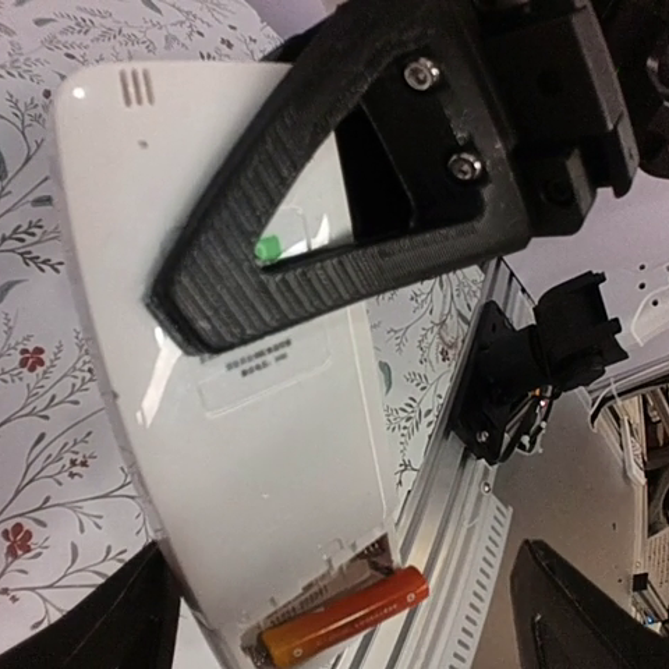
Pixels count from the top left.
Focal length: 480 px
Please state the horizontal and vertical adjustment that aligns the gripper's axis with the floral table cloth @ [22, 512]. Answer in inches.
Left 5.8 in, down 2.4 in
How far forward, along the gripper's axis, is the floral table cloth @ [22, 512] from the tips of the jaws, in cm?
Approx. 5.7 cm
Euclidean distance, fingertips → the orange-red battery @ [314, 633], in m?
Approx. 0.019 m
